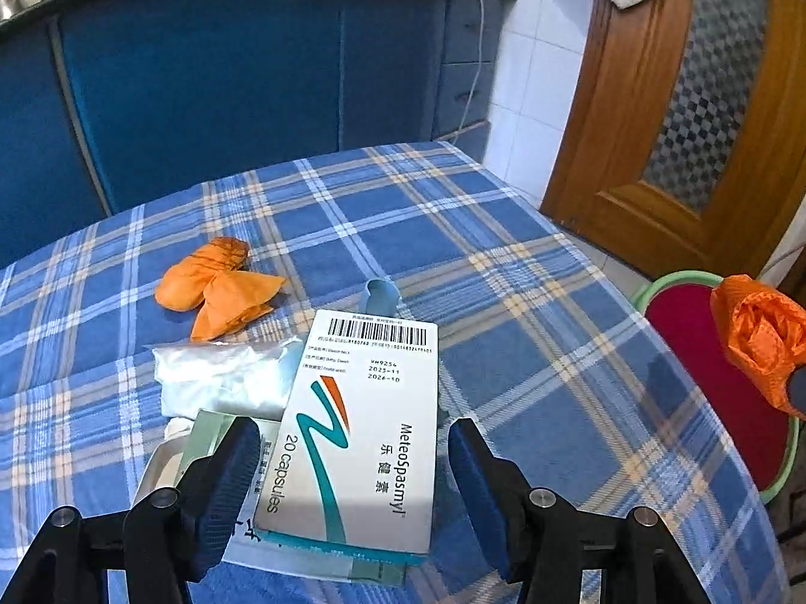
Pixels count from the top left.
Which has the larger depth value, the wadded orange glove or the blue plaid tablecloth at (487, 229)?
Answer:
The blue plaid tablecloth is further.
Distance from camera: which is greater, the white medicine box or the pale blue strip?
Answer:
The pale blue strip is farther.
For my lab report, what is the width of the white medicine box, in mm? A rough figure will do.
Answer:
That'd be about 49 millimeters.
